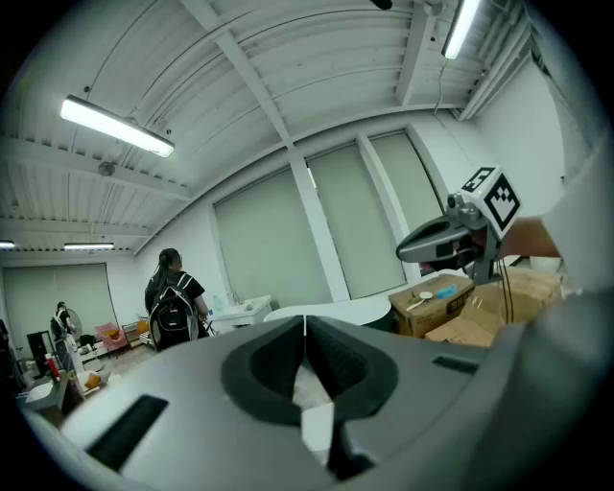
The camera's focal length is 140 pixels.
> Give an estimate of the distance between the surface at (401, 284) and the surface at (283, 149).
2.6 m or so.
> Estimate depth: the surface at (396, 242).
I'd estimate 1.7 m.
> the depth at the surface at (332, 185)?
Looks like 1.9 m.
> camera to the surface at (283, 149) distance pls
1.9 m.
